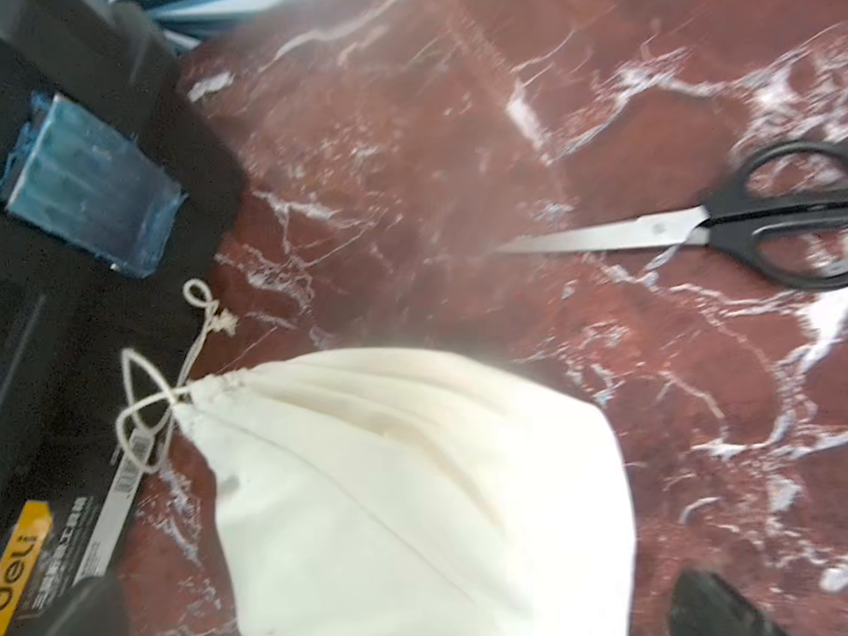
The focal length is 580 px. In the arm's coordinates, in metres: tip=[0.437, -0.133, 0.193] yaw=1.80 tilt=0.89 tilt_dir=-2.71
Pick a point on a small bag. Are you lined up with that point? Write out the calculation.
Small bag: pixel (421, 490)
Spot straight below the gripper: (462, 566)
Offset right in the image ≈ -0.011 m
Offset up in the image ≈ 0.019 m
Image right, in the arm's axes = (cos(yaw), sin(yaw)) = (cos(1.80), sin(1.80)) = (-0.227, 0.974)
Image up, in the arm's axes = (-sin(yaw), cos(yaw)) = (-0.974, -0.227)
Move = offset right * image right + offset up * image up = -0.011 * (-0.227, 0.974) + 0.019 * (-0.974, -0.227) = (-0.016, -0.015) m
Goal = tip + move = (0.437, -0.133) + (-0.016, -0.015) = (0.421, -0.148) m
Distance to move = sqrt((-0.016)^2 + (-0.015)^2) = 0.022 m
Lined up (within 0.02 m)? 0.022 >= 0.02, so no
